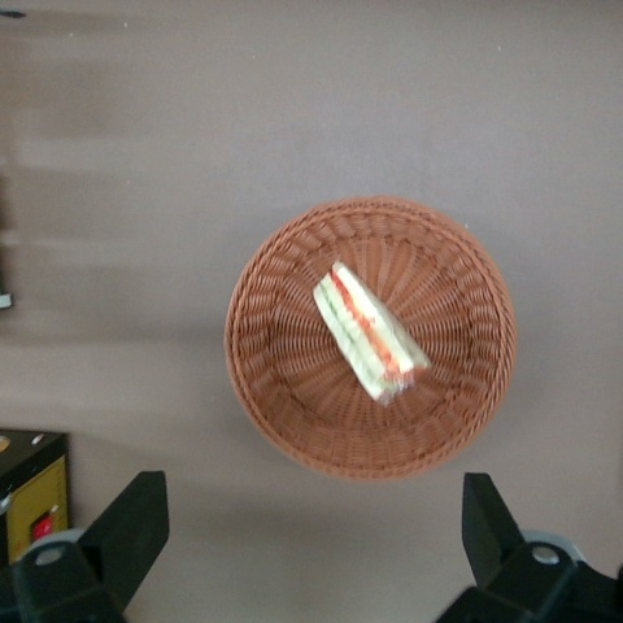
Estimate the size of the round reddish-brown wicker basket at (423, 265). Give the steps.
Real span ≈ 29.0 cm
Opposite edges: (269, 438), (471, 236)
Span in pixels = √((471 − 269)² + (438 − 236)²) = 286 px
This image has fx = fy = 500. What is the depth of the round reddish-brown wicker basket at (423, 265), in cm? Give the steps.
Distance = focal length × real span / span in pixels = 500 × 29.0 / 286 = 50.7 cm
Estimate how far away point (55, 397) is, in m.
0.58
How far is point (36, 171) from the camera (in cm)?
54.0
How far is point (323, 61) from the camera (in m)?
0.52
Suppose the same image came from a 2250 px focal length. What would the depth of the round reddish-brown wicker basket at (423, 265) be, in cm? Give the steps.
Distance = focal length × real span / span in pixels = 2250 × 29.0 / 286 = 228.1 cm
